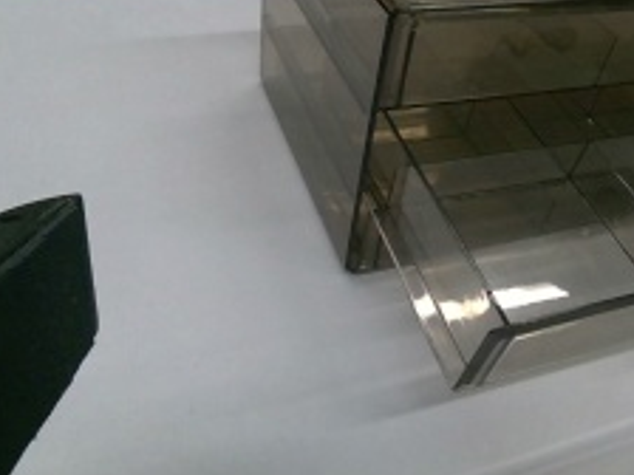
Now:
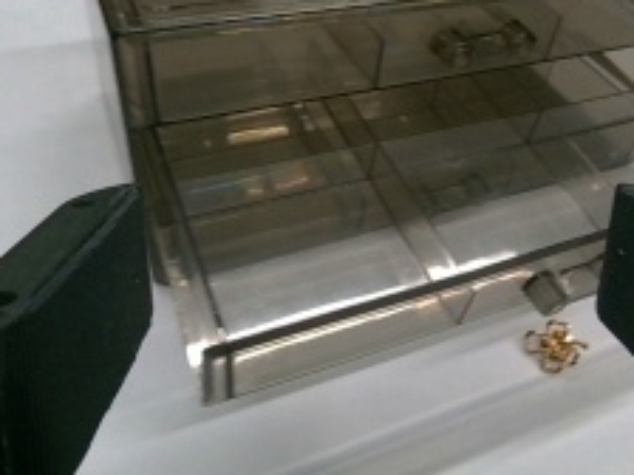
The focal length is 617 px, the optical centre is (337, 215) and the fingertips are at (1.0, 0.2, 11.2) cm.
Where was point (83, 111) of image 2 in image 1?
[245, 98]
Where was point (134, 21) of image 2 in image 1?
out of view
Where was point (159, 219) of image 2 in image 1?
[376, 203]
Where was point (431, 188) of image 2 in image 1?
[616, 192]
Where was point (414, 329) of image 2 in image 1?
[627, 330]
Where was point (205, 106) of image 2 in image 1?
[445, 91]
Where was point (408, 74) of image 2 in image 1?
[625, 74]
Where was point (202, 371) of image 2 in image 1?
[476, 353]
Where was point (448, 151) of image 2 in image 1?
out of view
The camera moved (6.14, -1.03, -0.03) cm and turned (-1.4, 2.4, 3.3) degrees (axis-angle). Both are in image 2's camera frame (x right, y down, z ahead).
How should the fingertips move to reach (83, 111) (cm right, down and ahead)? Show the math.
Same point in image 1: (245, 98)
Lens distortion: small
Without the rotation = (245, 98) rotated by (1.4, -2.4, -3.3) degrees = (211, 88)
Disparity in x = 211 − 83 = 128 px
Pixels from centre = 211 − 337 = -126 px
Depth = (focal length × move right − pixels from centre × move ahead) ÷ disparity = (617 × 6.14 − (-126) × (-0.03)) ÷ 128 = (3788.38 − 3.78) ÷ 128 = 3784.6 ÷ 128 = 29.6 cm
Right of the camera = (x − centre x) × depth ÷ focal length = (83 − 337) × 29.6 ÷ 617 = -12.2 cm
Down from the camera = (y − centre y) × depth ÷ focal length = (111 − 215) × 29.6 ÷ 617 = -5.0 cm
From the fingertips = (right, down, depth) − fingertips = (-12.2, -5.0, 29.6) − (1.0, 0.2, 11.2) = (-13.2, -5.2, 18.4) cm
Between the fingers? no
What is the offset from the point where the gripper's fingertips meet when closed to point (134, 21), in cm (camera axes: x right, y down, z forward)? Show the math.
Same point in image 1: out of view, so can't triangulate
Depth by eye ≈ 15.9 cm
Right of the camera = (x − centre x) × depth ÷ focal length = (134 − 337) × 15.9 ÷ 617 = -5.2 cm
Down from the camera = (y − centre y) × depth ÷ focal length = (21 − 215) × 15.9 ÷ 617 = -5.0 cm
From the fingertips = (right, down, depth) − fingertips = (-5.2, -5.0, 15.9) − (1.0, 0.2, 11.2) = (-6.2, -5.2, 4.7) cm
Between the fingers? no
